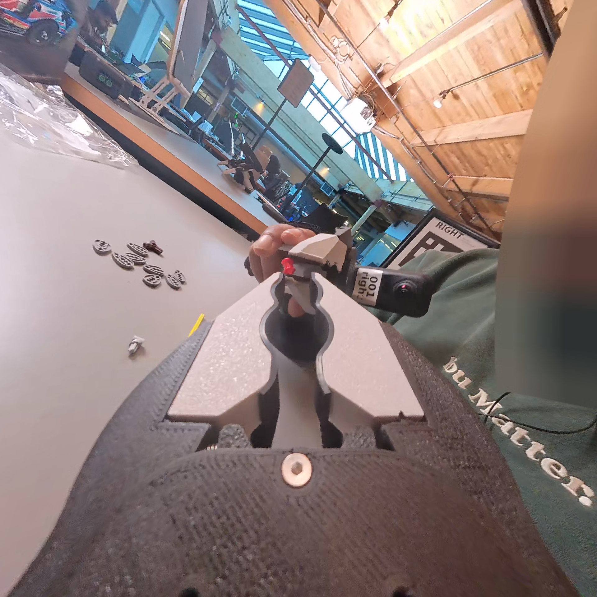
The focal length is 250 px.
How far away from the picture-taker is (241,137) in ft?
14.952

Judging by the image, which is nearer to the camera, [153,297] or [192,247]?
[153,297]

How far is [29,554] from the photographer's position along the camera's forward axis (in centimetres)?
9.5

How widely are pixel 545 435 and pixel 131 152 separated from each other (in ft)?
2.720

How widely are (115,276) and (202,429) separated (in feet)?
0.806

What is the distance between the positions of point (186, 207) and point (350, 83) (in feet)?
17.379

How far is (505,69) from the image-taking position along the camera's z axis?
2.803 metres

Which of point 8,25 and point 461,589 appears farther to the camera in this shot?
point 8,25

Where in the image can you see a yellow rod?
(197, 324)

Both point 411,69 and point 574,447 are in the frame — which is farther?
point 411,69

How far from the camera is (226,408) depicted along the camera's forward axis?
6.5cm

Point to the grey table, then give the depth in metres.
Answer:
[64,307], 0.184 metres

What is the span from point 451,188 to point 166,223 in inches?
232.21

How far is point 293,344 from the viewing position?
1.154ft

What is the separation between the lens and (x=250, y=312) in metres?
0.101

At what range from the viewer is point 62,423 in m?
0.132

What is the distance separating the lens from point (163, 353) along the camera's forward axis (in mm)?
210

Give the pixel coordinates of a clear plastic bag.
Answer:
[48,122]

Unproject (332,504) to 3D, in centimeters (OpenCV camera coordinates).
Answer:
(0.6, 3.7, 4.5)

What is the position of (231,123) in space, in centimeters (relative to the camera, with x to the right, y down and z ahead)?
(-134.3, -348.8, 499.5)

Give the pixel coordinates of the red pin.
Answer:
[286, 265]
